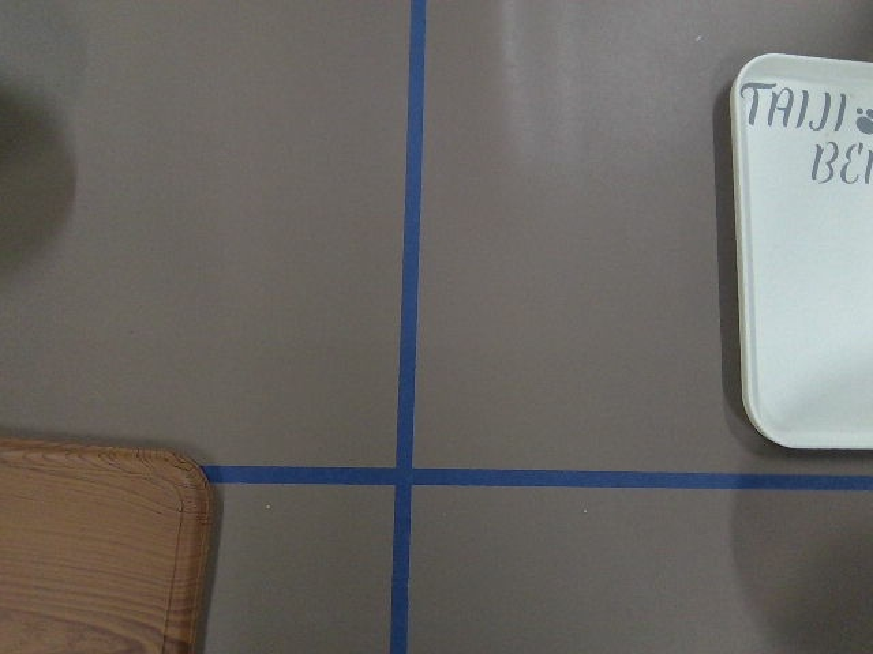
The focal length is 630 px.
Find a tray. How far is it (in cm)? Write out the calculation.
Location: (801, 109)
Edges: (802, 57), (802, 447)
Span in the image = 447 − 57 = 390 px
Real span ≈ 26.8 cm
Distance = focal length × real span / span in the image = 630 × 26.8 / 390 = 43.3 cm
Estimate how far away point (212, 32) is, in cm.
40.4
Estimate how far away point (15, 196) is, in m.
0.377
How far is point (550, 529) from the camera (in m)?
0.388
